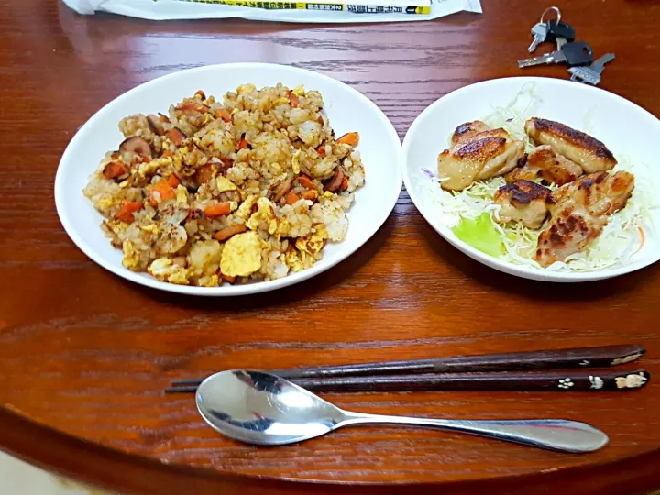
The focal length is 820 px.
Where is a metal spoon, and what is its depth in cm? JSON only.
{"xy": [317, 416], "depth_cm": 37.1}
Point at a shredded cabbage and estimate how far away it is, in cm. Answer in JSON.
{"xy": [527, 238], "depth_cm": 46.2}
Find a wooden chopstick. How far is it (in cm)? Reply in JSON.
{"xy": [476, 380], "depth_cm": 38.5}
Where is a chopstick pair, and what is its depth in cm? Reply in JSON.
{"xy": [476, 374], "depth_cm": 39.1}
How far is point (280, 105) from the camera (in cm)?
48.5
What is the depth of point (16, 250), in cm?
43.8
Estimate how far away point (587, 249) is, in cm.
45.0
